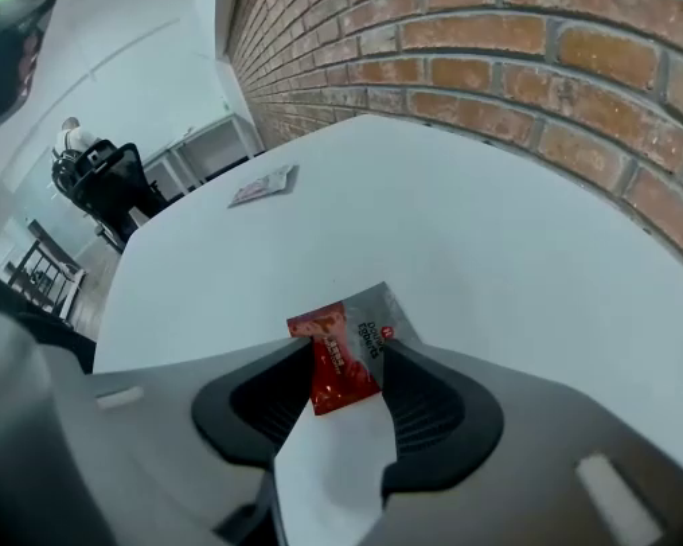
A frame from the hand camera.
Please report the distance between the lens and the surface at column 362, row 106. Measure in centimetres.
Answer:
39.1 cm
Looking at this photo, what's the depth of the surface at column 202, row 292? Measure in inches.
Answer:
6.7 in
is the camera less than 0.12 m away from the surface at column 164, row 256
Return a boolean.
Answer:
false
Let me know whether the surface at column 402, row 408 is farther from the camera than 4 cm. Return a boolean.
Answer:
true
